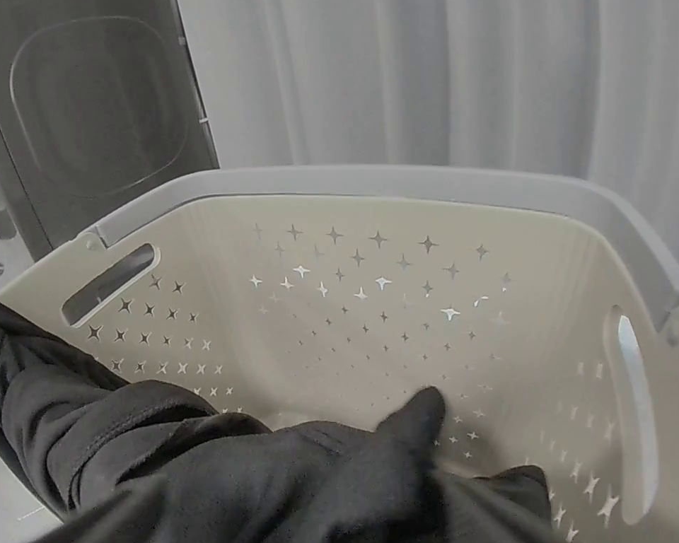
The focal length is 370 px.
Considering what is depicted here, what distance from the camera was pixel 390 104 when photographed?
0.578m

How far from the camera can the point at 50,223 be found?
1.339 feet

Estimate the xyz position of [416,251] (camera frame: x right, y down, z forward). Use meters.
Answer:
(0.063, -0.017, 0.301)

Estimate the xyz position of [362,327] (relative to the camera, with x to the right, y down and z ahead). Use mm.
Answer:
(24, 57, 372)

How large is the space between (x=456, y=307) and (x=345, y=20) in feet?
1.537

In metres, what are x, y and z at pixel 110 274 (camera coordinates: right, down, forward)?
(-0.202, 0.001, 0.288)

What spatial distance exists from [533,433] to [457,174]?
0.217m

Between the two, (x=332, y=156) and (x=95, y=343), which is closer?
(x=95, y=343)

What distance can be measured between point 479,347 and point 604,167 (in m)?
0.321

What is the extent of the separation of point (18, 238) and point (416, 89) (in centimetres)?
60.6

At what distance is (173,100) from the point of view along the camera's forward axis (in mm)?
578

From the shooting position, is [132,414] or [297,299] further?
[297,299]

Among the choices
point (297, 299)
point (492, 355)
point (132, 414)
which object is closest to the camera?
point (132, 414)

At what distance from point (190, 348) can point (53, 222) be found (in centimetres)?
27.6

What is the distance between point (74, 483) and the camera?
0.389ft

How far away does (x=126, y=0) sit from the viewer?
1.477ft

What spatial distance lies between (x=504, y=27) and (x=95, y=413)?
0.574 m

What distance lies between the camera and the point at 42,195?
0.392m

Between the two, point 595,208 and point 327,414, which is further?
point 327,414

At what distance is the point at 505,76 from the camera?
0.448 meters

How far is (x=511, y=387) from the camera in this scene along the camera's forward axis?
0.312 meters

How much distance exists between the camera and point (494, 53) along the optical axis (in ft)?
1.422

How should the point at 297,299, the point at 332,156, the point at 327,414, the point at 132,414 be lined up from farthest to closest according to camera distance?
the point at 332,156 → the point at 327,414 → the point at 297,299 → the point at 132,414
